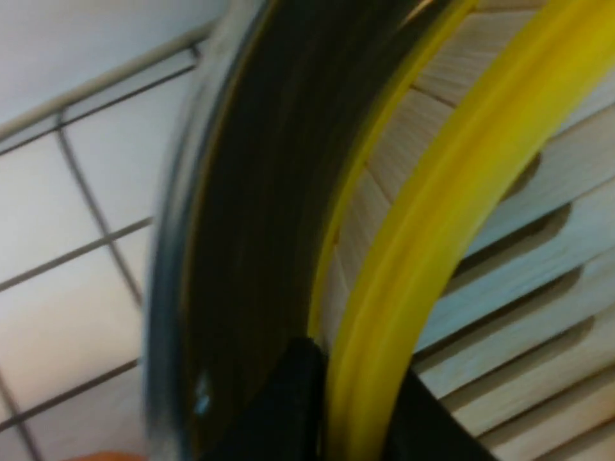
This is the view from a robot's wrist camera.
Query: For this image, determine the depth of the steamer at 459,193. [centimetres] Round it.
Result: Roughly 7 centimetres.
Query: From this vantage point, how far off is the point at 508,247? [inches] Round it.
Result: I'd estimate 4 inches.
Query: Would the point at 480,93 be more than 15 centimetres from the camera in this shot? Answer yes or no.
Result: no
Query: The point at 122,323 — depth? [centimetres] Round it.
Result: Roughly 17 centimetres from the viewpoint.
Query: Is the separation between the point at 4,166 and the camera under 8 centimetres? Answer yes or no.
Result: no
